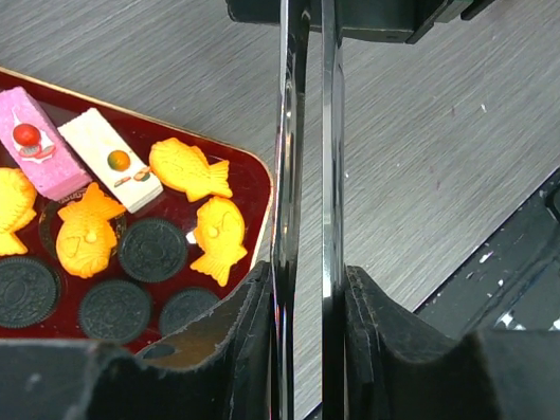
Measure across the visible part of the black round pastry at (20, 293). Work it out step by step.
True span: about 4.5 cm
Edge pixels: (20, 256), (20, 327)
Span in pixels = 327 - 256 = 71 px
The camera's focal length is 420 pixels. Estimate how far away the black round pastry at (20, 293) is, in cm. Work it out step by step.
Distance = focal length * true span / span in pixels = 420 * 4.5 / 71 = 26.6 cm
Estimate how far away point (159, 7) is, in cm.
31.7
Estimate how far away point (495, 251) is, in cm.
38.8
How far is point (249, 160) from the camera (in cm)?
31.2
